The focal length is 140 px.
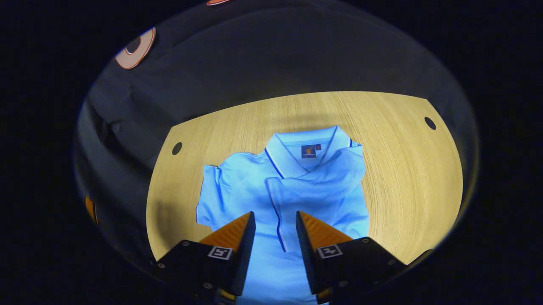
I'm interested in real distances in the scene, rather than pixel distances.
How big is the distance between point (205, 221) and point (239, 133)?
0.261 m

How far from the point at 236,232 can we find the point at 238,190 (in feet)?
0.546

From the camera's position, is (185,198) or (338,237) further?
(185,198)

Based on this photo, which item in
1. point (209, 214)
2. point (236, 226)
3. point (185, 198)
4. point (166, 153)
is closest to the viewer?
point (236, 226)

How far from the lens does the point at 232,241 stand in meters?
0.083

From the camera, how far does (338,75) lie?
0.272m

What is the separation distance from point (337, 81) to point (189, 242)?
0.455 m

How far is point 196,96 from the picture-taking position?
326mm

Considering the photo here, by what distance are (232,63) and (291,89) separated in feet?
0.604

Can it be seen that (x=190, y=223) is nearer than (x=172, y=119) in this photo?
Yes

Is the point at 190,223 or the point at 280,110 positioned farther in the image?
the point at 280,110

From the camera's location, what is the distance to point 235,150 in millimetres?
319

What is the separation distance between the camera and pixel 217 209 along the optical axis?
0.814ft

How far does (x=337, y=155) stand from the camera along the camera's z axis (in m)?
0.217

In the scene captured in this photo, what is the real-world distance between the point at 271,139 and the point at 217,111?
0.911ft

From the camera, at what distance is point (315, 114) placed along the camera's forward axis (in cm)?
31.3

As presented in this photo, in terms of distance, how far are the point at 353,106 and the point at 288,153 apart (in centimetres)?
23.8

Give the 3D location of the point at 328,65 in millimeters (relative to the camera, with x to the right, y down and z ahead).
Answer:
(138, -255, 241)

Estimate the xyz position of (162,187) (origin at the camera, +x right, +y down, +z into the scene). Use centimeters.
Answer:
(-37.2, 11.9, 33.5)

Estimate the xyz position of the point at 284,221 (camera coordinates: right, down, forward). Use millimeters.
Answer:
(19, 119, 194)

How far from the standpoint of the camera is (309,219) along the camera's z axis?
119 millimetres

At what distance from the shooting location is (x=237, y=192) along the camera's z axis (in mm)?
259

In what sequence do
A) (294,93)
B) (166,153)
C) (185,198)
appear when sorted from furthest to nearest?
(166,153) > (294,93) > (185,198)
